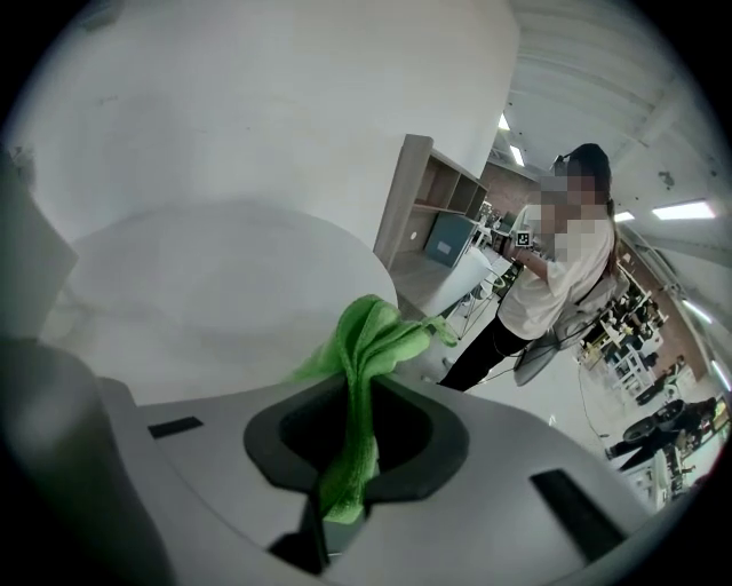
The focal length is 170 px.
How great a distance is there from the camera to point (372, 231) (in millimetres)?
806

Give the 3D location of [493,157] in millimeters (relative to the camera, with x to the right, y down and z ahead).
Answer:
(3318, -3373, 3128)

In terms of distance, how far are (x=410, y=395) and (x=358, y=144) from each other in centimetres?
69.1

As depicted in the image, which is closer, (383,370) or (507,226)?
(383,370)

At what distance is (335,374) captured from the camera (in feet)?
0.32

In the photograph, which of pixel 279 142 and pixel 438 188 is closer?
pixel 279 142

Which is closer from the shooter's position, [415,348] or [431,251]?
[415,348]

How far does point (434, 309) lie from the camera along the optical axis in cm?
72.3

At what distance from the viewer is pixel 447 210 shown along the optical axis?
0.83m

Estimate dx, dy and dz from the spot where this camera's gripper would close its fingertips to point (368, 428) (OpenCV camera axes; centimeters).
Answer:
(1.0, 3.4, -1.5)

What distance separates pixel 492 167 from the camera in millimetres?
3448

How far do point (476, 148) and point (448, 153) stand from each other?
1.141 ft

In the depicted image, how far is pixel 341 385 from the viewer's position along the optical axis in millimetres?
90

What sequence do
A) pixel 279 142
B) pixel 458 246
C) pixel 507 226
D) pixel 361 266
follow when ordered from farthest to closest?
pixel 507 226, pixel 458 246, pixel 279 142, pixel 361 266

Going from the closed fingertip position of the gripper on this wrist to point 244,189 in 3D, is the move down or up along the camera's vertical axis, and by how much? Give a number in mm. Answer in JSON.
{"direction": "up", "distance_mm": 335}

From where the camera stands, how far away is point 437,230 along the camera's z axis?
1059mm

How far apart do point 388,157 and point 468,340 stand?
1702 mm

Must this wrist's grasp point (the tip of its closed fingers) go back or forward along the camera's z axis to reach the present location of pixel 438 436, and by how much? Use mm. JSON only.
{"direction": "back", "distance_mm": 61}

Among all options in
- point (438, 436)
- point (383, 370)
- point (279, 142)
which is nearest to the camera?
point (438, 436)

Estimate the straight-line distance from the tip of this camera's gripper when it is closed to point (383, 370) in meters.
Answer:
0.02

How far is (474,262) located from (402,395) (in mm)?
1563

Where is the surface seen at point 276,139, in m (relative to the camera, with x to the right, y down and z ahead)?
(-0.237, -0.410, 0.351)

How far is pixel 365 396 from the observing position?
0.312 ft

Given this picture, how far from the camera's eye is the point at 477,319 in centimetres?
179.2

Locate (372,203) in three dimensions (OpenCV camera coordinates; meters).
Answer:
(0.038, -0.371, 0.695)

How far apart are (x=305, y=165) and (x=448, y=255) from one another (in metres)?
0.96

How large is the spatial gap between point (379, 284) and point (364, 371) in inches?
5.97
